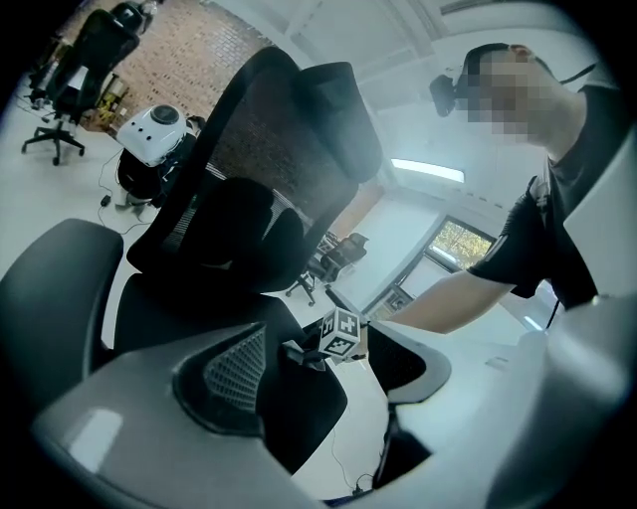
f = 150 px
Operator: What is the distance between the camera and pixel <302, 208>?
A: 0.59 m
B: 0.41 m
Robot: B
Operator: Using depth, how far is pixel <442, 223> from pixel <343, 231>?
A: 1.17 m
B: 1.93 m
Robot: B
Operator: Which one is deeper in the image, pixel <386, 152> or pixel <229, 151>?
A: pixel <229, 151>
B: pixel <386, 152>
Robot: B
